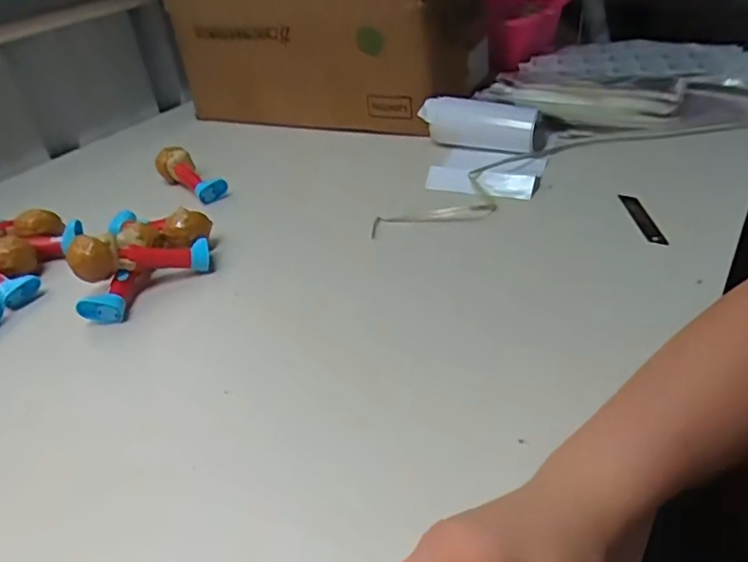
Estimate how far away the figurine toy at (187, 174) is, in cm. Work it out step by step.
Opposite edges: (160, 151), (221, 198)
Actual span ≈ 9.8 cm
Span in pixels = √((221 - 160)² + (198 - 151)²) = 77 px
Focal length ≈ 580 px
Depth = focal length × actual span / span in pixels = 580 × 9.8 / 77 = 73.8 cm
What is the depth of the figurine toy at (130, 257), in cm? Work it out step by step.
Opposite edges: (65, 258), (210, 258)
Actual span ≈ 14.0 cm
Span in pixels = 210 - 65 = 145 px
Depth = focal length × actual span / span in pixels = 580 × 14.0 / 145 = 56.0 cm
